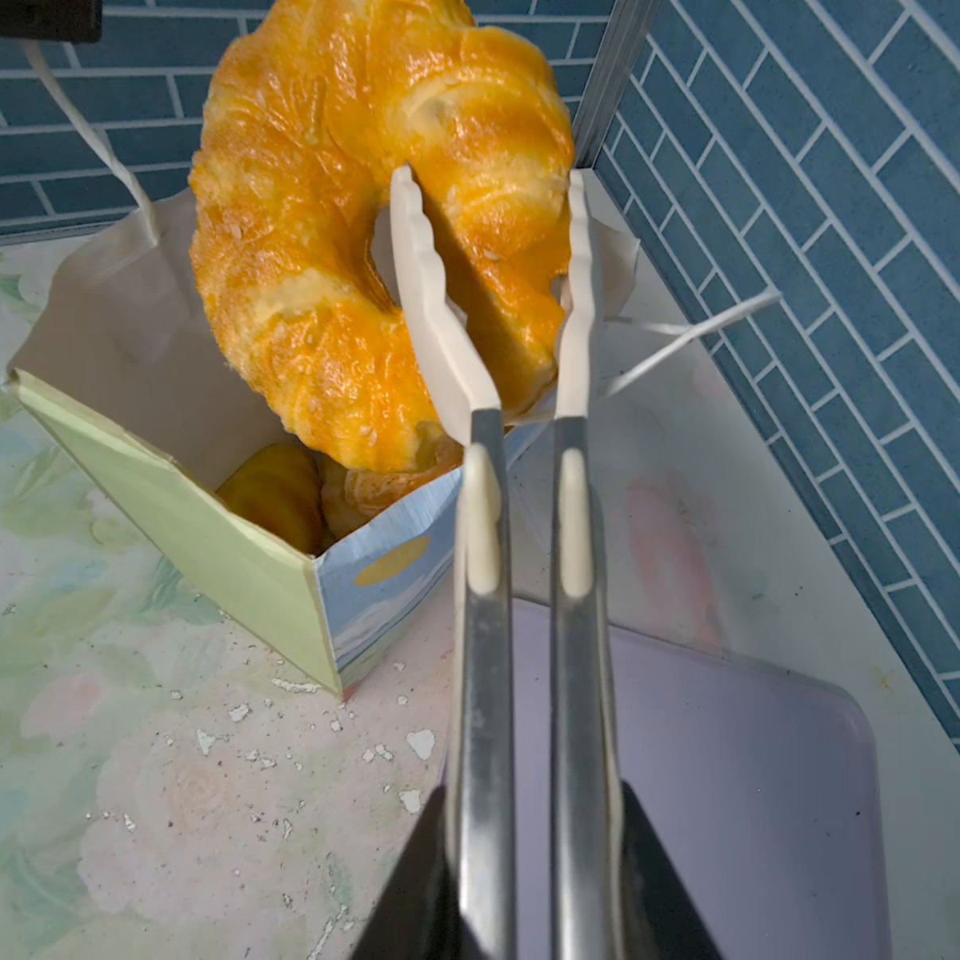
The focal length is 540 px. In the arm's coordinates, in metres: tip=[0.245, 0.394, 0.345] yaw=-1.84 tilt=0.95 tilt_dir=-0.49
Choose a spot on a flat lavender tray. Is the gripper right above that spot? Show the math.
Flat lavender tray: at (739, 749)
Going straight down, the gripper lands at: (517, 812)
Offset right in the picture ≈ 0.299 m
Offset up in the picture ≈ 0.025 m
Picture right, in the arm's axes = (cos(yaw), sin(yaw)) = (cos(-1.84), sin(-1.84)) = (-0.266, -0.964)
Picture up, in the arm's axes = (-sin(yaw), cos(yaw)) = (0.964, -0.266)
Move = offset right · picture right + offset up · picture up = 0.299 · (-0.266, -0.964) + 0.025 · (0.964, -0.266) = (-0.055, -0.295) m
New position = tip + move = (0.245, 0.394) + (-0.055, -0.295) = (0.190, 0.099) m
Distance to move = √((-0.055)² + (-0.295)²) = 0.300 m
Lined up (within 0.02 m)? 0.300 ≥ 0.02, so no
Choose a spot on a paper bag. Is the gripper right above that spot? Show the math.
Paper bag: at (191, 506)
Going straight down, the gripper lands at: (517, 812)
Offset right in the picture ≈ -0.087 m
Offset up in the picture ≈ 0.084 m
Picture right, in the arm's axes = (cos(yaw), sin(yaw)) = (cos(-1.84), sin(-1.84)) = (-0.266, -0.964)
Picture up, in the arm's axes = (-sin(yaw), cos(yaw)) = (0.964, -0.266)
Move = offset right · picture right + offset up · picture up = -0.087 · (-0.266, -0.964) + 0.084 · (0.964, -0.266) = (0.104, 0.062) m
New position = tip + move = (0.245, 0.394) + (0.104, 0.062) = (0.349, 0.456) m
Distance to move = √(0.104² + 0.062²) = 0.121 m
Lined up (within 0.02 m)? 0.121 ≥ 0.02, so no
